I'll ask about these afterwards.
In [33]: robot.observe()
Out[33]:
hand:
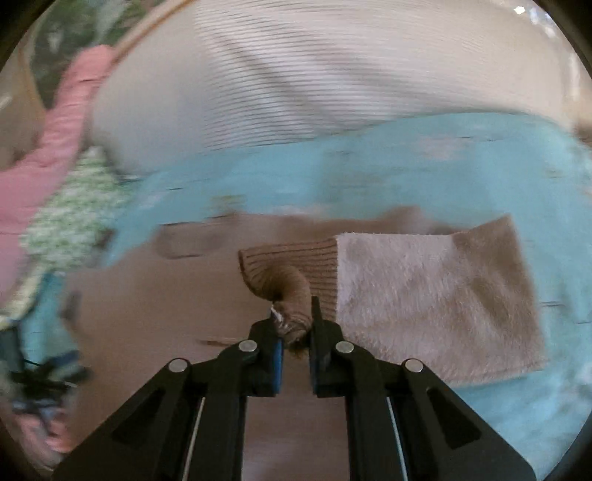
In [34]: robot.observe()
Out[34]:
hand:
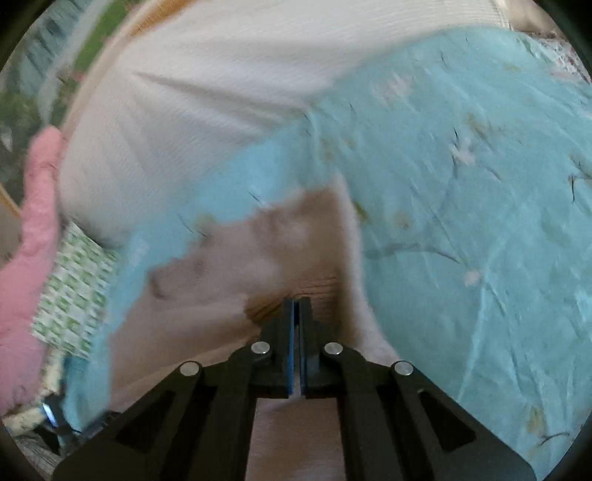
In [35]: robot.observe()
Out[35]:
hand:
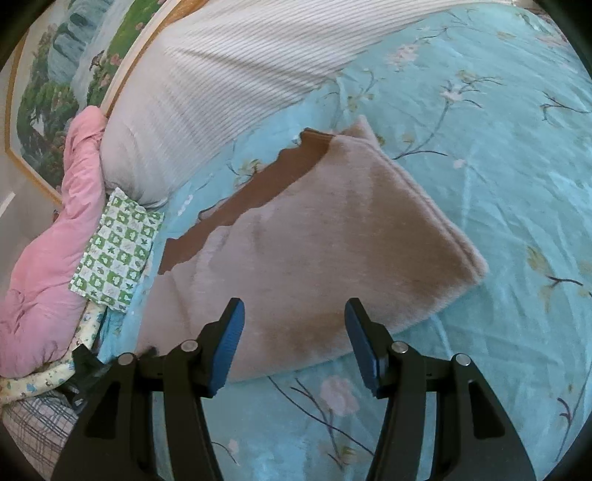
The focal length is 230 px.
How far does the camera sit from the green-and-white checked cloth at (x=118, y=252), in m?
0.494 meters
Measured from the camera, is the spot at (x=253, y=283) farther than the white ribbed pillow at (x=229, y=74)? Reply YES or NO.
NO
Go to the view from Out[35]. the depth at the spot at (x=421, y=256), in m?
0.115 meters
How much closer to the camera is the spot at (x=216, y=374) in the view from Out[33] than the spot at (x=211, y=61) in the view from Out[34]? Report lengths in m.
0.190 meters
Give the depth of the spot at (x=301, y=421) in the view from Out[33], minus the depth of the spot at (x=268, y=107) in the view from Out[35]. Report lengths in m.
-0.260 meters
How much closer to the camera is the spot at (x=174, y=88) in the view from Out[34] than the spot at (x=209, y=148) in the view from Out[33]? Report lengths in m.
0.158 meters
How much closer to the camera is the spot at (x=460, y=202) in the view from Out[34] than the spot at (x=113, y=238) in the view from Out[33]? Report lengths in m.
0.306 meters
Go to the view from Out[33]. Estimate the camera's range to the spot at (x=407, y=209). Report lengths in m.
0.226 meters
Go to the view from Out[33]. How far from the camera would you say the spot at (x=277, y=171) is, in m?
0.345 meters
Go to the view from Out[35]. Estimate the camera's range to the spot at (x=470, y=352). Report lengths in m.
0.081 meters
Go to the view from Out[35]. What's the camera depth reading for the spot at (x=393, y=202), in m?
0.141 meters
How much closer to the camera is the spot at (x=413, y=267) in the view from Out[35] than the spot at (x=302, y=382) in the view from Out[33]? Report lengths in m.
0.048 meters
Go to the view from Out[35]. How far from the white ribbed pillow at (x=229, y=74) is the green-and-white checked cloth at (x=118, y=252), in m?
0.522 meters
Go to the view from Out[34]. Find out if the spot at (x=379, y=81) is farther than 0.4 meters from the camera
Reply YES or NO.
NO
